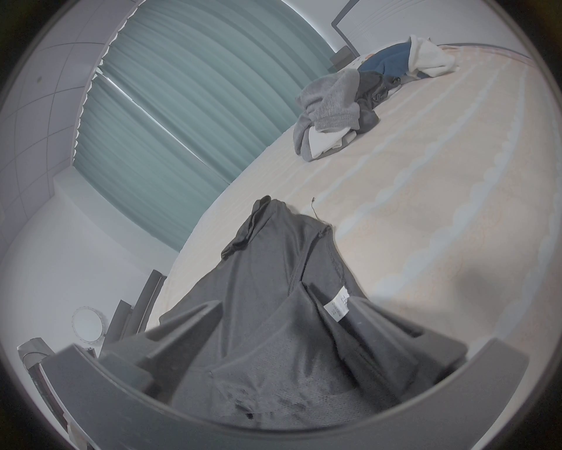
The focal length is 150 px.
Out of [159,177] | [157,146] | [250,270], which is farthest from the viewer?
[159,177]

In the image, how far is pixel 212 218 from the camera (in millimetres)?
826

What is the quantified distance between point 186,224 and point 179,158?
90.2 cm

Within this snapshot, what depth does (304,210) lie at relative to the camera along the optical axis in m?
0.23

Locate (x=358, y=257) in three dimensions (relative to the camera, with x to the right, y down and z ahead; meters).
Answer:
(0.071, 0.030, 0.127)

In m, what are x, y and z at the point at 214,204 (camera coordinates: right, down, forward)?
(-0.520, -0.159, 1.131)

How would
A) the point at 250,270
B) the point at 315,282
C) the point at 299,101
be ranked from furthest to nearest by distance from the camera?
the point at 299,101 → the point at 250,270 → the point at 315,282

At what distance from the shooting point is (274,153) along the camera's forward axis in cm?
68.7

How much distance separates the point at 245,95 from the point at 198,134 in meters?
0.59

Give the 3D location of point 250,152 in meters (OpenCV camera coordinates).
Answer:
(-0.295, -0.725, 1.410)

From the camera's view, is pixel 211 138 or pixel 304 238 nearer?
pixel 304 238

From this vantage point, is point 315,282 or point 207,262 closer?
point 315,282

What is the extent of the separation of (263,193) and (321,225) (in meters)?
0.27

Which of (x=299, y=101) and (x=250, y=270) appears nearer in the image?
(x=250, y=270)

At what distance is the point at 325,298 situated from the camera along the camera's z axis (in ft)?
0.40

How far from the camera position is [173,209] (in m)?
1.75

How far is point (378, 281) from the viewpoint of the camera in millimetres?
102

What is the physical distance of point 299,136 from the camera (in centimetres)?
36.1

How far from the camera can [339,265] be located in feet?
0.43

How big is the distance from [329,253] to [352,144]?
0.730 ft

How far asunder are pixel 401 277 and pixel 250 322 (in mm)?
167

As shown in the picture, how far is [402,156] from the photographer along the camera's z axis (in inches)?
5.82

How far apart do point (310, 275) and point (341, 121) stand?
0.842ft
